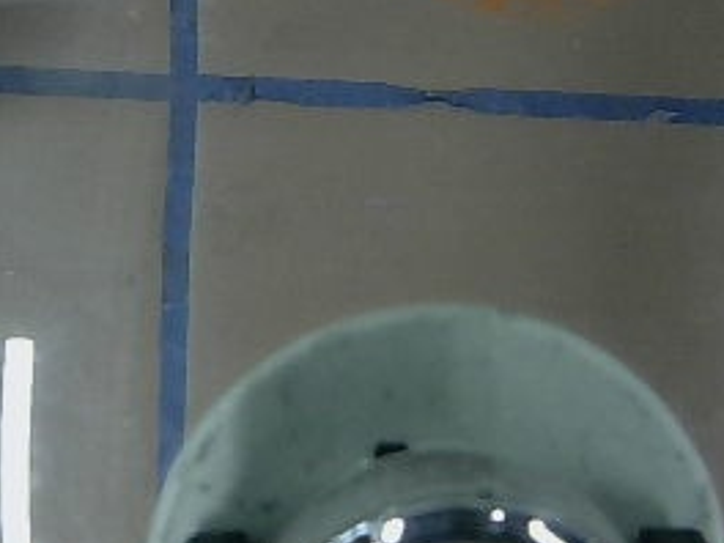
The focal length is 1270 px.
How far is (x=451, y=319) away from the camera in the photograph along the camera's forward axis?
0.167m

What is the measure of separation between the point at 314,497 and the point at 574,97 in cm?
33.3

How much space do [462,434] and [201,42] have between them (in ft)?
1.046

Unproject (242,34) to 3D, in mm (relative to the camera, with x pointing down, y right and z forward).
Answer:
(-86, -44, 456)

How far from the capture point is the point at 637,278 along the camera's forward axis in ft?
1.608

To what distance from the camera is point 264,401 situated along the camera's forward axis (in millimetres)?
165

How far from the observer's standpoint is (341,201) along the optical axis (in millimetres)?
476

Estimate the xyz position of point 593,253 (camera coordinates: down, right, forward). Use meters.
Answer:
(-0.007, 0.088, 0.486)

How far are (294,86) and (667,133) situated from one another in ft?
0.462

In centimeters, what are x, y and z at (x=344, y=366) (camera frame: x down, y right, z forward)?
(1.2, -0.2, 16.5)

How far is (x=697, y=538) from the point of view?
6.09 inches

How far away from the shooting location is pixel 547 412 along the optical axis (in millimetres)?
163

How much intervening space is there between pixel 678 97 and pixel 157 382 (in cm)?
22.5

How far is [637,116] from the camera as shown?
470 millimetres

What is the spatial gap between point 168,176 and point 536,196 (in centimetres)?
13.8

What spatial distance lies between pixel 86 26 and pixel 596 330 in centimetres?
22.5

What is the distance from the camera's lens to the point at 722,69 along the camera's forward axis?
18.34 inches

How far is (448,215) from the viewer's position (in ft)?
1.573
